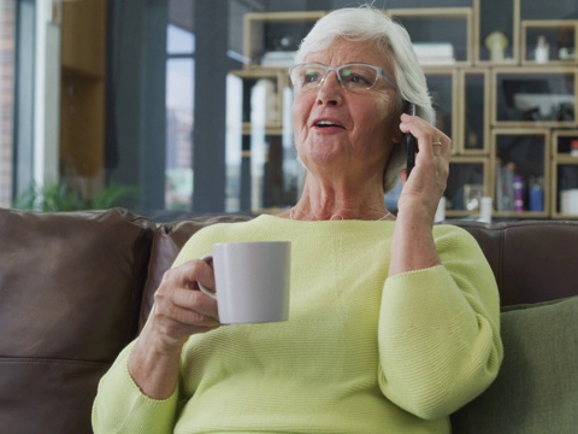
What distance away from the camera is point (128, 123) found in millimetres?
4843

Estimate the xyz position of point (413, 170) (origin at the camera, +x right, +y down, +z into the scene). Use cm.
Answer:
(19, -7, 149)

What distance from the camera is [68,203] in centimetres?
498

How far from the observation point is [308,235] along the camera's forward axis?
5.16 ft

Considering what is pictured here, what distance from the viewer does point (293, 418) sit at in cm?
137

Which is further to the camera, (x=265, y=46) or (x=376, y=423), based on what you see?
(x=265, y=46)

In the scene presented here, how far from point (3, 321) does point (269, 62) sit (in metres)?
3.14

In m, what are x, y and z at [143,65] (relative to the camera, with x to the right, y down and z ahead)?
(-0.71, -0.74, 4.84)

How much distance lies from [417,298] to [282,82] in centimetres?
361

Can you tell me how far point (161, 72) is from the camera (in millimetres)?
4803

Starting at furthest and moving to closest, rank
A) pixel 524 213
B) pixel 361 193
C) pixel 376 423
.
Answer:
pixel 524 213 → pixel 361 193 → pixel 376 423

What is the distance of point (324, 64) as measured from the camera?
1691 millimetres

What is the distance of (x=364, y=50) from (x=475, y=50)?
311cm

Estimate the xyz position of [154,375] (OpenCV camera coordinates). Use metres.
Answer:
(-0.19, 0.22, 1.40)

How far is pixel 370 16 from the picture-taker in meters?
1.72

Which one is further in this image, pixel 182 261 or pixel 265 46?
pixel 265 46

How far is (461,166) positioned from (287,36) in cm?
106

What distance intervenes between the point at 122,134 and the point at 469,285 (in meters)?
3.59

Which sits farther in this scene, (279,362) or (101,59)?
(101,59)

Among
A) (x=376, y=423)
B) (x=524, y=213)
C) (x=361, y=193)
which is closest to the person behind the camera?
(x=376, y=423)

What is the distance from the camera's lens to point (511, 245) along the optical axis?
173cm

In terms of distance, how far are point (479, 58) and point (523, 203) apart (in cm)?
72

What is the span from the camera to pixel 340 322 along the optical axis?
56.3 inches
